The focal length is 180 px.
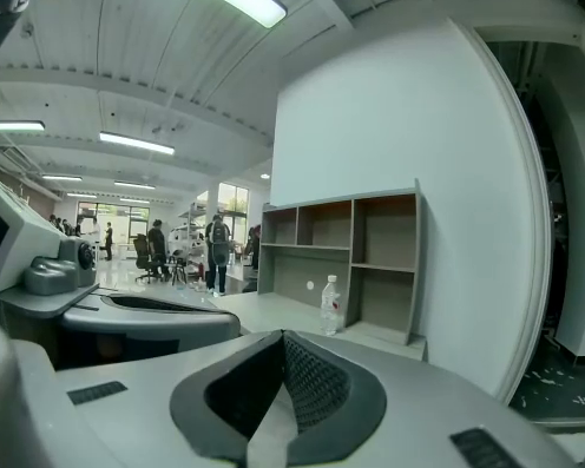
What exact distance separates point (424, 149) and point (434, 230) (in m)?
0.352

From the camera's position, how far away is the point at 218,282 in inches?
134.73

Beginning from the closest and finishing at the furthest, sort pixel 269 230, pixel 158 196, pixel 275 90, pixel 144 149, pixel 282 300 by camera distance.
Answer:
1. pixel 282 300
2. pixel 269 230
3. pixel 275 90
4. pixel 144 149
5. pixel 158 196

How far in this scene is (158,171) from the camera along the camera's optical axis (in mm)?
3661

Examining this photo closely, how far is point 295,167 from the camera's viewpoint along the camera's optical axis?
3.759 feet

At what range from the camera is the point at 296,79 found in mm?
1218

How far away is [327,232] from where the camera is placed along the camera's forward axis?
0.943 m

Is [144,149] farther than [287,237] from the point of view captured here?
Yes

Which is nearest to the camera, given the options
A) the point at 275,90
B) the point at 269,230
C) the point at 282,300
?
the point at 282,300

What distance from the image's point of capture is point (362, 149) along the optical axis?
836 mm

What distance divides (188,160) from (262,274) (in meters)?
3.751

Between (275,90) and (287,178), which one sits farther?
(275,90)

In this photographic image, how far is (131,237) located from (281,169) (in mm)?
4718

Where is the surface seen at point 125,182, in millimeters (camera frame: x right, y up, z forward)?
(-4186, 1380, 3405)

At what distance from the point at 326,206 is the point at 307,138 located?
0.535m

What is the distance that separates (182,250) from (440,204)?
15.935ft

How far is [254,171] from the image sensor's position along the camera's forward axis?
151.29 inches

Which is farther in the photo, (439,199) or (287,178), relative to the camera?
(287,178)

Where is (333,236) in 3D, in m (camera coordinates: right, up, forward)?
(0.212, -0.011, 0.918)

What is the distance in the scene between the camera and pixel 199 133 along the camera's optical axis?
2629 mm

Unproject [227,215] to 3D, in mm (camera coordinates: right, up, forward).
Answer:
(-1547, 458, 4062)

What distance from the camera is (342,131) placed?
916 mm

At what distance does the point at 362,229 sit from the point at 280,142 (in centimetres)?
93.8
